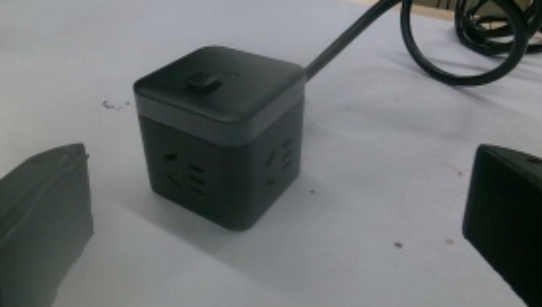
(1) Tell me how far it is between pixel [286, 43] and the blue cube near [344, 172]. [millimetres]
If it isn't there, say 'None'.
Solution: None
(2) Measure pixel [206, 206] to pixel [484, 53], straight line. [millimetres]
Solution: 270
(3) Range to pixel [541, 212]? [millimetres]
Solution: 79
